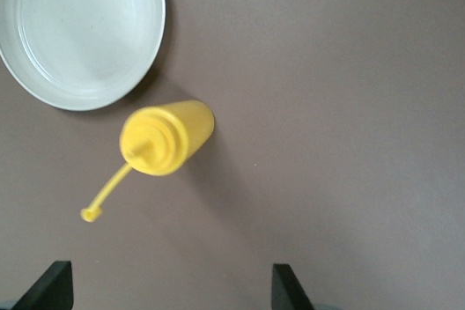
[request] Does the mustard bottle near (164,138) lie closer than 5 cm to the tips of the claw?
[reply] No.
